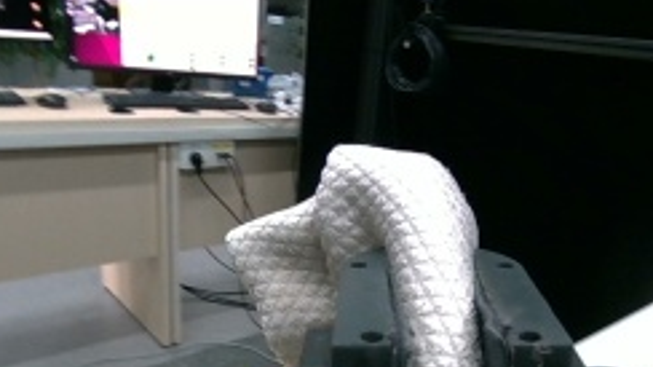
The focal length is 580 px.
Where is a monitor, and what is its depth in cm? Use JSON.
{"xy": [159, 9], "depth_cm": 183.1}
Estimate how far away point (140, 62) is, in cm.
186.1
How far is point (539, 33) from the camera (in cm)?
128.9
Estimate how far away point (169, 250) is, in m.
1.772
